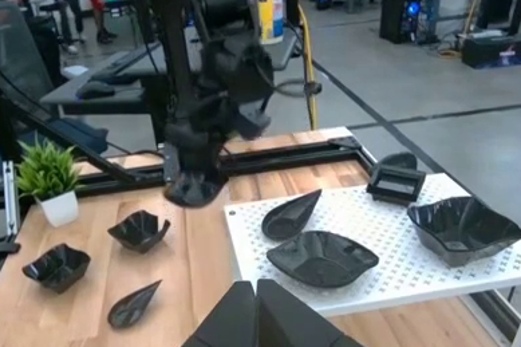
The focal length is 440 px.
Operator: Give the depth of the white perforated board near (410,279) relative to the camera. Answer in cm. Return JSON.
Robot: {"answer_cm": 44.6}
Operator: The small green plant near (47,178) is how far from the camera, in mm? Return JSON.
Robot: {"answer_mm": 787}
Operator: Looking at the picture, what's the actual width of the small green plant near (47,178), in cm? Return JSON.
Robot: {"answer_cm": 10.4}
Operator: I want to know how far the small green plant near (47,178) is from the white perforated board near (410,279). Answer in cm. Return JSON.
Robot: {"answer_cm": 62.4}
